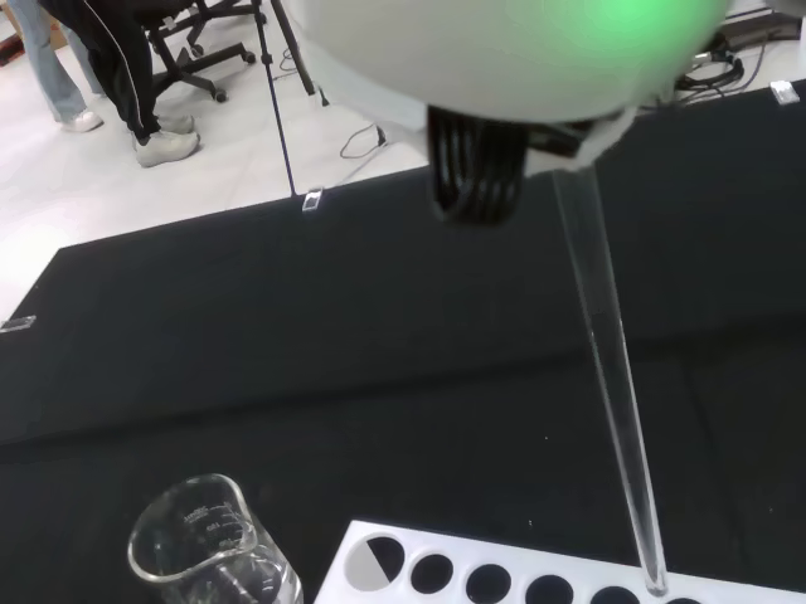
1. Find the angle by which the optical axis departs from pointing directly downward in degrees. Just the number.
53
